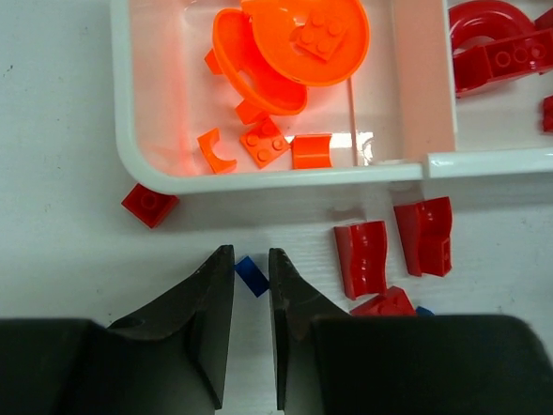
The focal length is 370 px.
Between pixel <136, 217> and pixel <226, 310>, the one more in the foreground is pixel <226, 310>.
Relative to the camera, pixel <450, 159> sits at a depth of 10.4 centimeters.
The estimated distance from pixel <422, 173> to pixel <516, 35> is 9.8 centimeters.
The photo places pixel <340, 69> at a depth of 14.9 centimeters.
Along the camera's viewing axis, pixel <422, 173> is 10.6 centimeters out.
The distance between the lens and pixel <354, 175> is 10.4 centimeters.
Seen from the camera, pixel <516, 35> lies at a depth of 15.5 centimeters.
